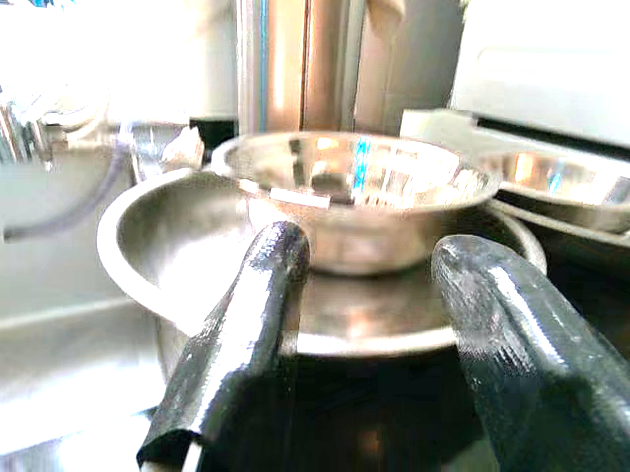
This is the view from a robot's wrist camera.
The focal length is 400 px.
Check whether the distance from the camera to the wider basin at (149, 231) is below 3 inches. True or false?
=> False
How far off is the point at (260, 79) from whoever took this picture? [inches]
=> Around 13.2 inches
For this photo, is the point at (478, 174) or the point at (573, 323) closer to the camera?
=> The point at (573, 323)
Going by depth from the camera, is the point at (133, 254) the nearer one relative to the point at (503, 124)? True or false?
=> True
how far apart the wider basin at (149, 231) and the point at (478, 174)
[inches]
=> Around 6.7 inches
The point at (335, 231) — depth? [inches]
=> Around 6.7 inches
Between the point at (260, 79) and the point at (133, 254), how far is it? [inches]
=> Around 8.8 inches
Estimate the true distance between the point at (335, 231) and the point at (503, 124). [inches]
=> Around 16.0 inches
